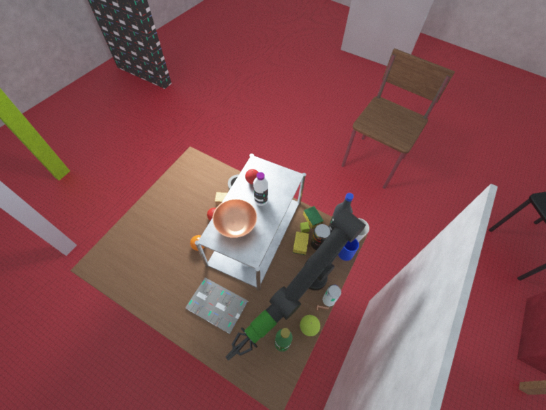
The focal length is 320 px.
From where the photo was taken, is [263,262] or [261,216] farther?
[263,262]

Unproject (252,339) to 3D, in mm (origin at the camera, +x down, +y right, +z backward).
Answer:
(474, -74, -1134)

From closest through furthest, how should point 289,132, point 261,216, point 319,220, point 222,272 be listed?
point 261,216 → point 222,272 → point 319,220 → point 289,132

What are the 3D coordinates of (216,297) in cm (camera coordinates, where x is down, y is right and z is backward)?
(38.7, -23.5, -134.0)

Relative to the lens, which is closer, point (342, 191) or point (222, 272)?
point (222, 272)

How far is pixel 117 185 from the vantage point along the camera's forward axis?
2.56 metres

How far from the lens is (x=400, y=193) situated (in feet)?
8.46

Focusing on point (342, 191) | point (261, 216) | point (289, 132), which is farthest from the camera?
point (289, 132)

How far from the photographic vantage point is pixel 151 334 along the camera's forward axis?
1.98 m

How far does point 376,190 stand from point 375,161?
306mm

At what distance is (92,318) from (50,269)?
496 mm

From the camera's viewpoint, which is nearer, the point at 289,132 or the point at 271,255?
the point at 271,255

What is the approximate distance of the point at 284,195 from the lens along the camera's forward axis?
4.390 ft

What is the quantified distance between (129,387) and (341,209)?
1.59m

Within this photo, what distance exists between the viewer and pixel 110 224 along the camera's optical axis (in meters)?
2.37

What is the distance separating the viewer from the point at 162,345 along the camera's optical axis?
195.3 centimetres

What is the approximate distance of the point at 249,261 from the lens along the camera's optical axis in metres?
1.18

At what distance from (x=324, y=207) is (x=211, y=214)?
1212 mm

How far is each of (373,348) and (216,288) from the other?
2.381 ft

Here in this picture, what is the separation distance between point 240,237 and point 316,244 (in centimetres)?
37.5

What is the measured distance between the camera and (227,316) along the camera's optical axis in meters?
1.30

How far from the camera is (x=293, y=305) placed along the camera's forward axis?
1.15 metres

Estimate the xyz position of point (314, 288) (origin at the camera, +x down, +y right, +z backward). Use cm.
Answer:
(35.2, 17.7, -134.9)
